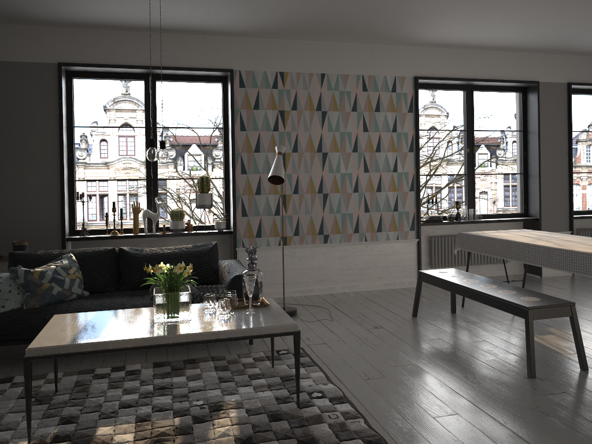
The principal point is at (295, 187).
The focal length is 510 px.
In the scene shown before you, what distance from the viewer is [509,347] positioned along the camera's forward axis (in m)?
4.02

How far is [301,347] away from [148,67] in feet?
11.1

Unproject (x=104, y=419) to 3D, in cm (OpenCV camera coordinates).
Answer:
(-108, 130, 287)

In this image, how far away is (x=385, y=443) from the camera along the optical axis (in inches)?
100

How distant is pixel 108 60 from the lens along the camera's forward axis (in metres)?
5.48

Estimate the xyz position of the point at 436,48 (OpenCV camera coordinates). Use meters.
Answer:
(1.78, -1.75, 6.47)

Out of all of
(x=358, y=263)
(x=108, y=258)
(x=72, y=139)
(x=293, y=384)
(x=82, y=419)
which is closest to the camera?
(x=82, y=419)

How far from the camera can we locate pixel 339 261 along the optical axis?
20.2 feet

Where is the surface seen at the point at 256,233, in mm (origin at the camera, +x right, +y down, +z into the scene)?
(-456, 539, 5892)

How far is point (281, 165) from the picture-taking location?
16.2ft

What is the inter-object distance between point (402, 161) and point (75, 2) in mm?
3981

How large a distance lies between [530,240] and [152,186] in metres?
3.92

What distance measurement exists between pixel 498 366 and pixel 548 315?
503mm

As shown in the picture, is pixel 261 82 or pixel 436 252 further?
pixel 436 252

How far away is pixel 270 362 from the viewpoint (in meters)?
3.74

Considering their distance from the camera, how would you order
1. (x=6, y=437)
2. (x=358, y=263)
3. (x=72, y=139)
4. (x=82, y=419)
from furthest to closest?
(x=358, y=263) > (x=72, y=139) > (x=82, y=419) > (x=6, y=437)

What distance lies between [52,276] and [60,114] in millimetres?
2007

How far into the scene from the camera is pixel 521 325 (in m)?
4.61

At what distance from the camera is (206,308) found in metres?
3.37

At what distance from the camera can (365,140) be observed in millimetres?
6230

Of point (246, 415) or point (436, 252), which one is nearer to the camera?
point (246, 415)

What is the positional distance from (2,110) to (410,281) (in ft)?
16.3

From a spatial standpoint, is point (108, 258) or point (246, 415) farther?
point (108, 258)
